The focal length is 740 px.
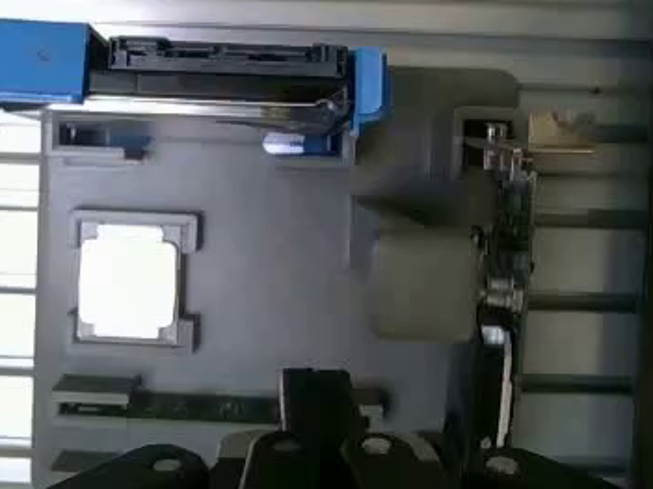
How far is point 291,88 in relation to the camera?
0.18m

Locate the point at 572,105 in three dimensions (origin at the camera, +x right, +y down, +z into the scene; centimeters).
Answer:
(11.4, -6.5, 34.7)

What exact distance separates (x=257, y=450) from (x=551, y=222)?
0.893 ft

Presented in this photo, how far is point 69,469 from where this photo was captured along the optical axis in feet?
1.07

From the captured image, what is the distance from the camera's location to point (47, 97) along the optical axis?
0.17 meters

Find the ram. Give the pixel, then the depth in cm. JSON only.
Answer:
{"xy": [160, 409], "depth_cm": 33.7}

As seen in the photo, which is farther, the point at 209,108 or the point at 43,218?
the point at 43,218

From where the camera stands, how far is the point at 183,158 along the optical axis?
12.87 inches

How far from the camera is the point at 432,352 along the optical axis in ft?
1.13

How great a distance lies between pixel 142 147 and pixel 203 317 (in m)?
0.08

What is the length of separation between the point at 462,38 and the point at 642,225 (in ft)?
0.40

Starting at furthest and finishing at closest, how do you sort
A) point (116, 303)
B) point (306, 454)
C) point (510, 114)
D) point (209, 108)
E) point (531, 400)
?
point (531, 400), point (116, 303), point (510, 114), point (209, 108), point (306, 454)

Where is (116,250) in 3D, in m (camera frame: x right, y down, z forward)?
(-0.092, 0.002, 0.317)

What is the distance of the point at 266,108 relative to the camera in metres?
0.19

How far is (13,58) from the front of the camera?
6.75 inches

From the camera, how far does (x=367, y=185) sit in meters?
0.33

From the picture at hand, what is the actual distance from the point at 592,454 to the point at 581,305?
0.235 feet

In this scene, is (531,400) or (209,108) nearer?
(209,108)
